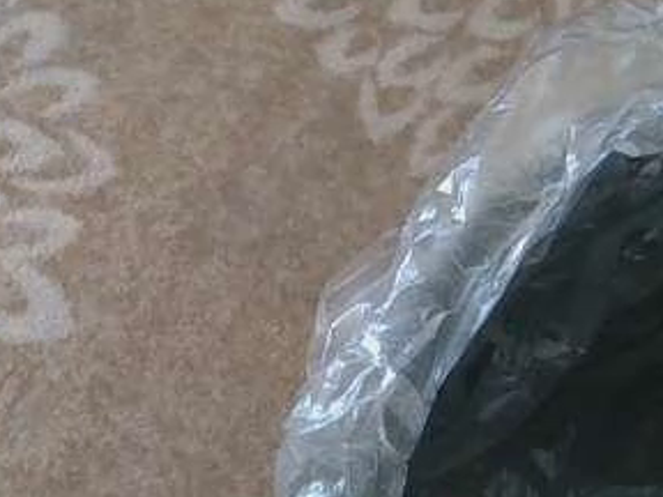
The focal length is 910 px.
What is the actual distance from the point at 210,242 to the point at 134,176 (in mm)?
60

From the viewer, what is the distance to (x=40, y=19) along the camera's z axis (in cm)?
56.3

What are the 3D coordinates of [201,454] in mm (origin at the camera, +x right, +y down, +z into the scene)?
(-68, 108, 463)

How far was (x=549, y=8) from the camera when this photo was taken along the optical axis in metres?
0.642

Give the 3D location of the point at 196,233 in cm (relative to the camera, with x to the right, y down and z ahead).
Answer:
(-7.7, -0.8, 51.8)

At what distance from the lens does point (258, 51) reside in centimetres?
58.2

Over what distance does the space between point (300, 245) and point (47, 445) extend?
0.181m

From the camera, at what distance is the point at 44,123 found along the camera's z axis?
532 mm

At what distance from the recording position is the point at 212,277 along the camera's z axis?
50.9 cm

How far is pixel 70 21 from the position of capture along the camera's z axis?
0.566 metres

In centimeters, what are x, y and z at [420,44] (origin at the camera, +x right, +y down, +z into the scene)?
(5.6, -12.9, 60.7)

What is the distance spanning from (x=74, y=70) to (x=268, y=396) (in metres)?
0.233

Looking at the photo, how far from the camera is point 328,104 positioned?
0.574m

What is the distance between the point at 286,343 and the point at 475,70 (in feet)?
0.753

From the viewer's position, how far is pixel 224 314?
0.500 meters

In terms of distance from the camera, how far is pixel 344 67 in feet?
1.931
